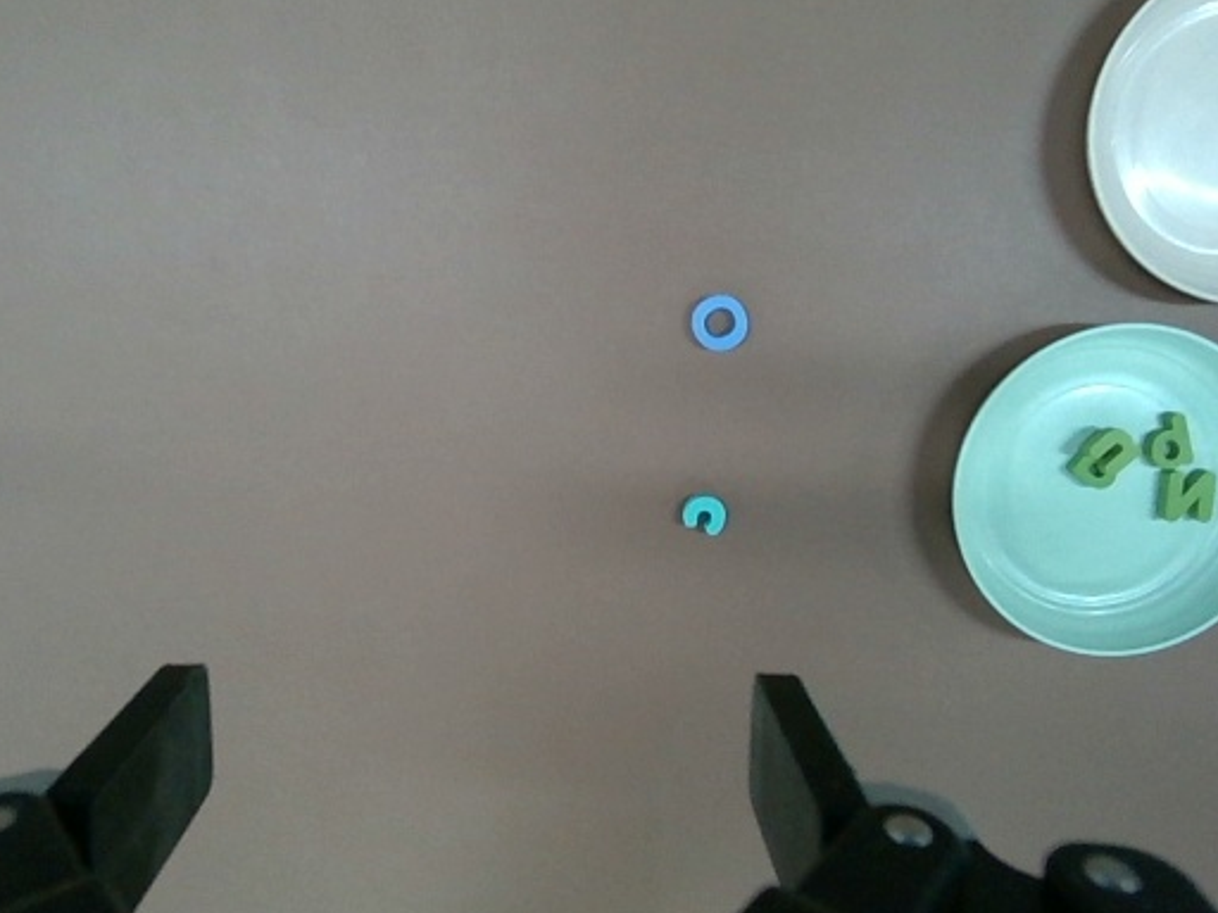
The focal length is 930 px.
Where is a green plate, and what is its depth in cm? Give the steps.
Location: (1081, 562)
Edge pixels: (1124, 326), (1124, 655)
Size in the image = 655 - 326 = 329 px
Actual size ~ 19.7 cm
Distance = focal length * actual size / size in the image = 930 * 19.7 / 329 = 55.7 cm
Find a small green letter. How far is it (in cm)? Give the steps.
Location: (1107, 452)
Edge pixels: (1082, 481), (1125, 433)
Size in the image = sqrt((1125 - 1082)**2 + (481 - 433)**2) = 64 px
Actual size ~ 3.6 cm
Distance = focal length * actual size / size in the image = 930 * 3.6 / 64 = 52.3 cm
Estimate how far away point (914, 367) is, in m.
0.55
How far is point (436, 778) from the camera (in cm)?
58.1
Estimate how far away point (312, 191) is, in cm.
54.0
